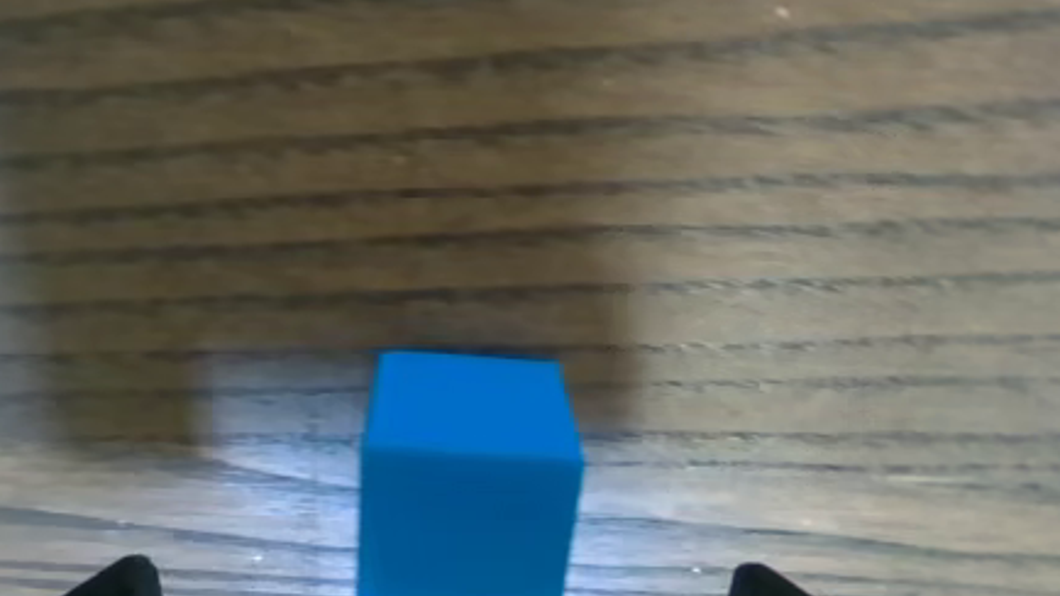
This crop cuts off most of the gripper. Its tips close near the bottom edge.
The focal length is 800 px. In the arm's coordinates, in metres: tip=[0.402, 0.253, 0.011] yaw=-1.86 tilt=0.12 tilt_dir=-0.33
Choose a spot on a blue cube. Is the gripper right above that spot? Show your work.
Blue cube: pixel (467, 523)
Spot straight below the gripper: (445, 578)
Offset right in the picture ≈ 0.002 m
Offset up in the picture ≈ 0.010 m
Picture right, in the arm's axes = (cos(yaw), sin(yaw)) = (cos(-1.86), sin(-1.86)) = (-0.285, -0.958)
Picture up, in the arm's axes = (-sin(yaw), cos(yaw)) = (0.958, -0.285)
Move = offset right × picture right + offset up × picture up = 0.002 × (-0.285, -0.958) + 0.010 × (0.958, -0.285) = (0.009, -0.005) m
Goal = tip + move = (0.402, 0.253) + (0.009, -0.005) = (0.411, 0.248) m
Distance to move = √(0.009² + (-0.005)²) = 0.010 m
Lined up (within 0.02 m)? 0.010 < 0.02, so yes
